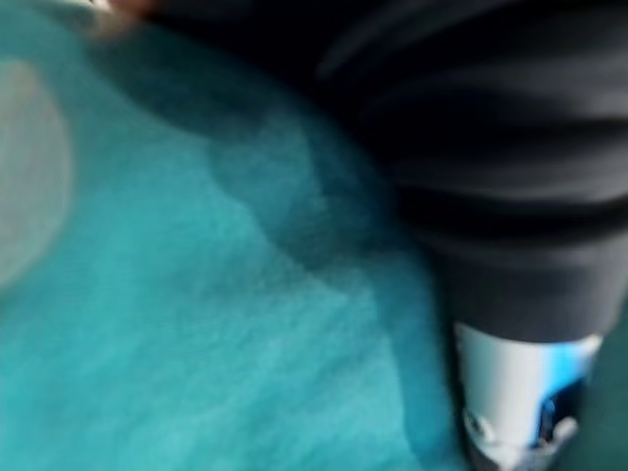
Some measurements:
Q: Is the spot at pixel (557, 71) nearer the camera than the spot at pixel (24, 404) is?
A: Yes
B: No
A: A: Yes
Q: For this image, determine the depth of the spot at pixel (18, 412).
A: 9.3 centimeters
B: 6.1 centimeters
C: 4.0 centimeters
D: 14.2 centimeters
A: A: 9.3 centimeters
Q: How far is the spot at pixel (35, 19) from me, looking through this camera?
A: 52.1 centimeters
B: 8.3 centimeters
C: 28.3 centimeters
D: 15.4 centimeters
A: B: 8.3 centimeters
